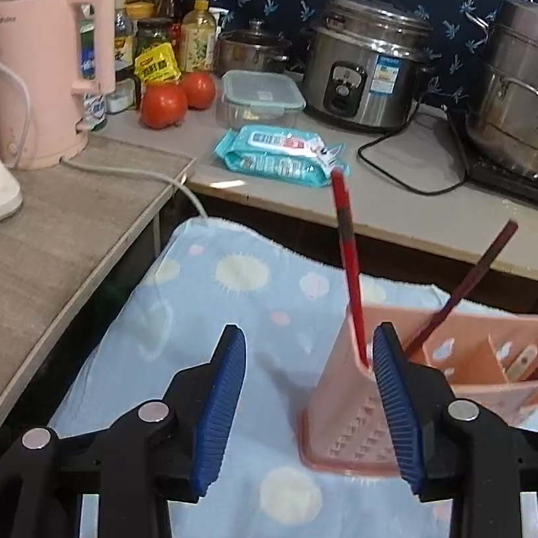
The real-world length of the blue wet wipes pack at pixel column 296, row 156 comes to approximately 20.0 cm.
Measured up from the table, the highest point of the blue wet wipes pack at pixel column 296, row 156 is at 4.6 cm.
